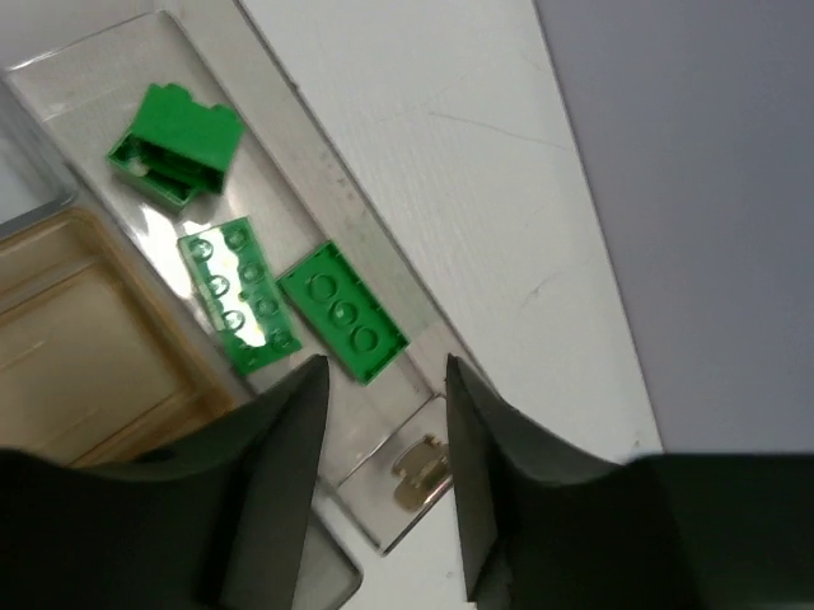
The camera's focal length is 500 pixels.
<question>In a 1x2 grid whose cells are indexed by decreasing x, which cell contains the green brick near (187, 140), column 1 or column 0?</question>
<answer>Column 1.</answer>
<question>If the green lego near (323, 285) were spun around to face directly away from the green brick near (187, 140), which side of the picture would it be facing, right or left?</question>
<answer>Right.</answer>
